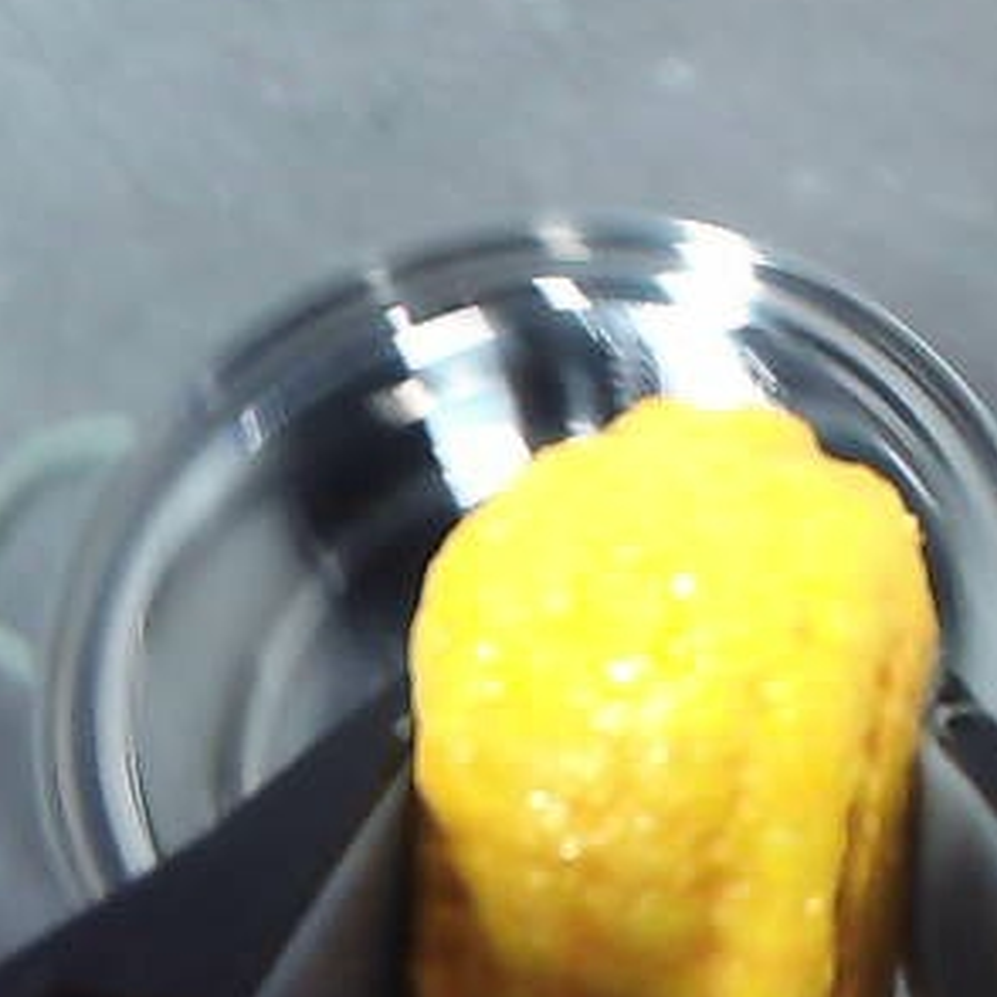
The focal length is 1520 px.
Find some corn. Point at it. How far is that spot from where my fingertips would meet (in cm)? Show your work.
Where the fingertips would meet: pixel (666, 700), depth ≈ 13.4 cm
Corn: pixel (676, 649), depth ≈ 10.0 cm
Forward = object depth - fingertip depth = 10.0 - 13.4 = -3.4 cm
Right of the fingertips ≈ 0.1 cm
Down from the fingertips ≈ -1.0 cm
Total distance = sqrt(forward^2 + right^2 + down^2) = sqrt((-3.4)^2 + 0.1^2 + (-1.0)^2) = 3.5 cm
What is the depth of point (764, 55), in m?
0.640
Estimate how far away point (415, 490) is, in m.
0.444
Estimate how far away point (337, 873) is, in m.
0.087
